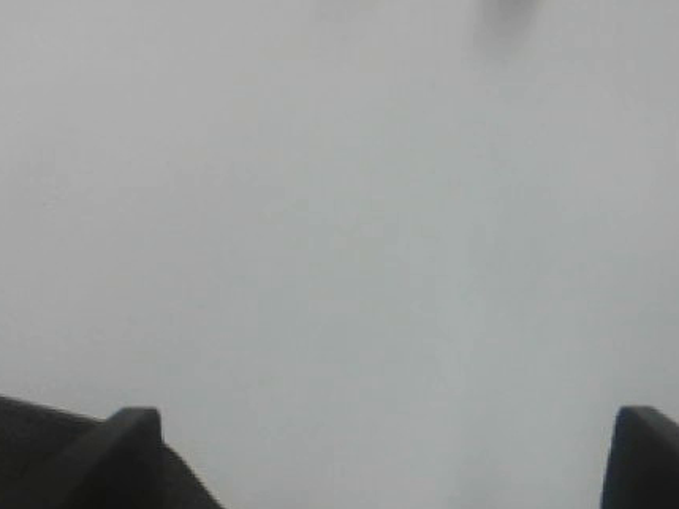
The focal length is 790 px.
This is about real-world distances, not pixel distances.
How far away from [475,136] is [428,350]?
0.107 m

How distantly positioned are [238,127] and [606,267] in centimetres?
18.0

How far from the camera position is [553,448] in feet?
1.012

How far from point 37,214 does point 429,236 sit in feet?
0.575

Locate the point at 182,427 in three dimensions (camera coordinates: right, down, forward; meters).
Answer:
(-0.063, 0.070, 0.325)

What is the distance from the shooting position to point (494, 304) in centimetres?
33.4

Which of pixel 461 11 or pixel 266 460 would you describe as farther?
pixel 461 11

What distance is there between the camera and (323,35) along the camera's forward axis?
39.6cm

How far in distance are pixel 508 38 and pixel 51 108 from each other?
223 mm

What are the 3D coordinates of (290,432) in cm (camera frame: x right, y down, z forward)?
(-1.9, 7.1, 31.8)

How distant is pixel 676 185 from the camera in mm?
352

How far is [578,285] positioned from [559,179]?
0.171ft

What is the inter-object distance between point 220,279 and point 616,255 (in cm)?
17.3

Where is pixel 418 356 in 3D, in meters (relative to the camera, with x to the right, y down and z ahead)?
(0.033, 0.042, 0.326)

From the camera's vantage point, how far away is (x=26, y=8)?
0.410 meters

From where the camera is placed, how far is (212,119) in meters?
0.379

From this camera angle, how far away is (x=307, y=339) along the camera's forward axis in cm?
33.3

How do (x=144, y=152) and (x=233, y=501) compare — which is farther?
(x=144, y=152)

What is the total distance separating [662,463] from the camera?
9.8 centimetres

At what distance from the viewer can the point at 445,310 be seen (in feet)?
1.094
